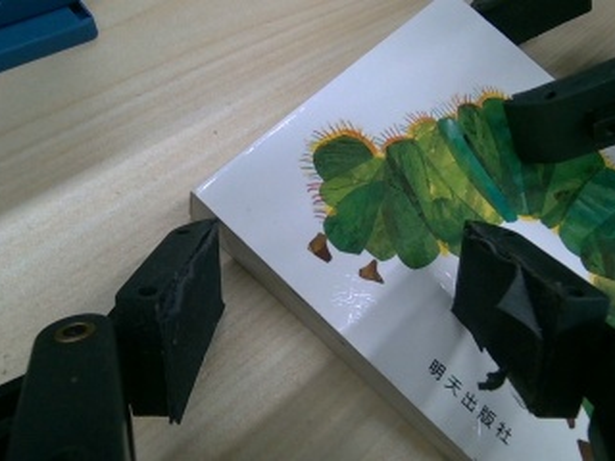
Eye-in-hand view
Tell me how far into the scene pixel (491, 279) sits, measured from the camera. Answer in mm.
Approx. 81mm
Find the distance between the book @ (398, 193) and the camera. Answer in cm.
Approx. 10.3cm
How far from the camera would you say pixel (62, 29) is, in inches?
Approx. 4.7in
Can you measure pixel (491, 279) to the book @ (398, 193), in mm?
Approx. 32mm
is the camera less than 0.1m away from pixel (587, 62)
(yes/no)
No
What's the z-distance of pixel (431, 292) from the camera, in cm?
Approx. 9.5cm
